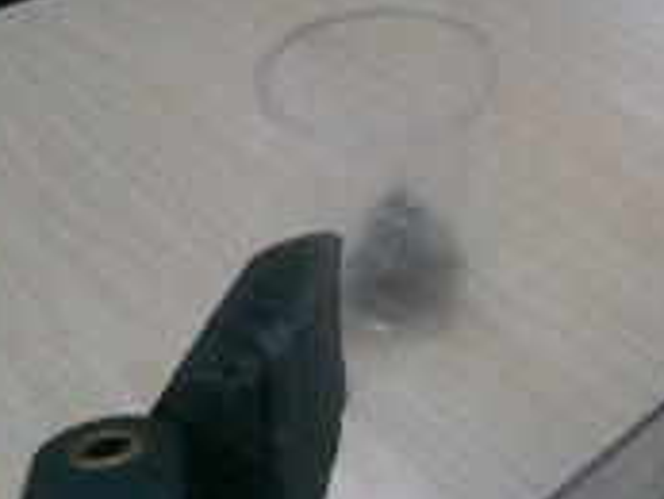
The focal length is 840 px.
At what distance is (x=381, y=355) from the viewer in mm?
285

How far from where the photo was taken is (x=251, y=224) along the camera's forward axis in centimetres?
34.0

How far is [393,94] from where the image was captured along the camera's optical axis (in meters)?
0.275

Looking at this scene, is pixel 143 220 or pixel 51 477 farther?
pixel 143 220

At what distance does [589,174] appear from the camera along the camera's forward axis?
0.341m

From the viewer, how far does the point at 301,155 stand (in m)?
0.236

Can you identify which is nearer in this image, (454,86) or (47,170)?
(454,86)

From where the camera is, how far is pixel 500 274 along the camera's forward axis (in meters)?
0.306

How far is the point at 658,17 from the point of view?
429mm

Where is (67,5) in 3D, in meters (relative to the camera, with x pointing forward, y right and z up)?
(0.486, -0.144, 0.136)

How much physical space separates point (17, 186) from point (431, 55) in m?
0.199

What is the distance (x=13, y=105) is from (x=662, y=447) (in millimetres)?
352

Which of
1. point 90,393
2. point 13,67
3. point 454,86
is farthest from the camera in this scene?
point 13,67

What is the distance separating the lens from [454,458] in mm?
254

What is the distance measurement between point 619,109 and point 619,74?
0.030 metres

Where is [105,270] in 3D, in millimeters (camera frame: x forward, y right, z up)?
(330, -83, -8)

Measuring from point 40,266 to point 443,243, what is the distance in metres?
0.164

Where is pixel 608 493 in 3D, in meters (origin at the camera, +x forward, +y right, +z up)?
(0.156, 0.054, -0.047)

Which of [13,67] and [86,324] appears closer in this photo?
[86,324]

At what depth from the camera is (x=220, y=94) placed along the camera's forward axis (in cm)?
41.0

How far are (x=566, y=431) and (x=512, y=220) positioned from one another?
0.098m

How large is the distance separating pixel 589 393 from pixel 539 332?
3.0 centimetres

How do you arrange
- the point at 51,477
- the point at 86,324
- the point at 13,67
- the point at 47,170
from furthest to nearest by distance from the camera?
the point at 13,67 → the point at 47,170 → the point at 86,324 → the point at 51,477
